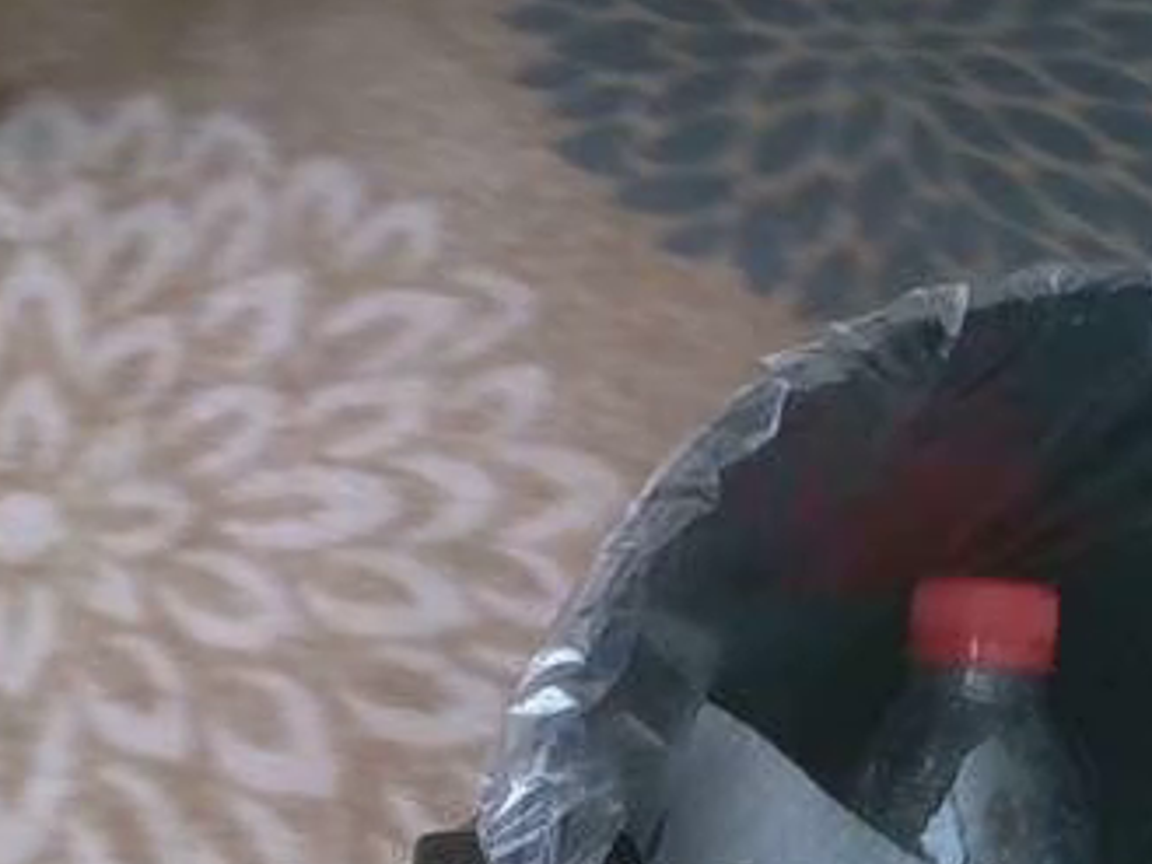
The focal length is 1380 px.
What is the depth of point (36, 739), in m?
0.480
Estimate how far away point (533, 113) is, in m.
0.643
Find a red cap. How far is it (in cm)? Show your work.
Location: (971, 624)
Edges: (911, 619), (1054, 629)
Size in the image = √((1054 − 911)² + (629 − 619)²) = 143 px
True size ≈ 2.5 cm
Depth = focal length × true size ÷ size in the image = 1380 × 2.5 ÷ 143 = 24.1 cm
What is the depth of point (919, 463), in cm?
22.5
